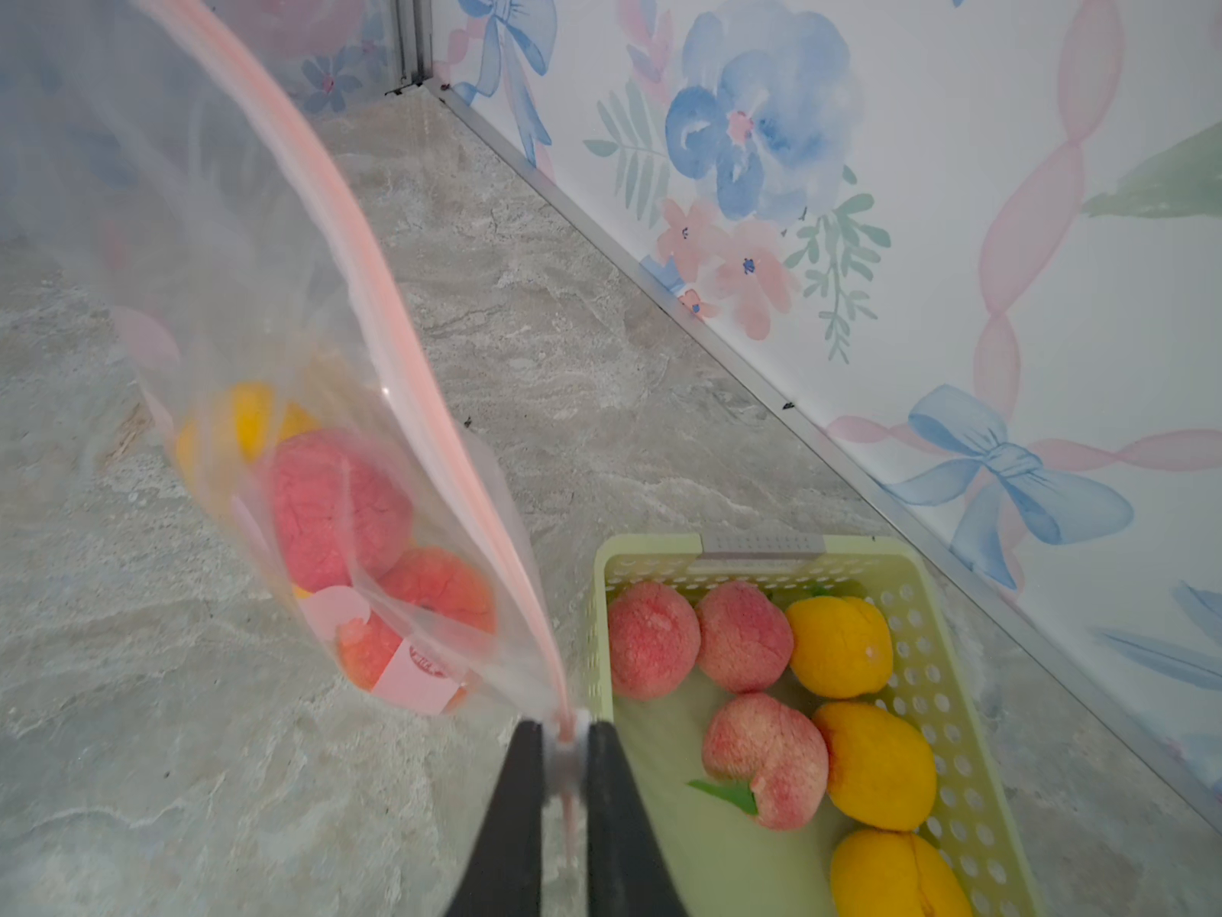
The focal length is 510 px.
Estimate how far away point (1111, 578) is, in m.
0.372
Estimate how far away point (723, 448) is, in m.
0.438
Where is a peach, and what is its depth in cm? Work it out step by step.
Location: (743, 660)
Endpoints: (705, 673), (773, 605)
Size in pixels = sqrt((773 - 705)**2 + (673 - 605)**2) = 96 px
Actual size ~ 5.9 cm
Depth = focal length * actual size / size in pixels = 510 * 5.9 / 96 = 31.3 cm
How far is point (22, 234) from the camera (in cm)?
40.4
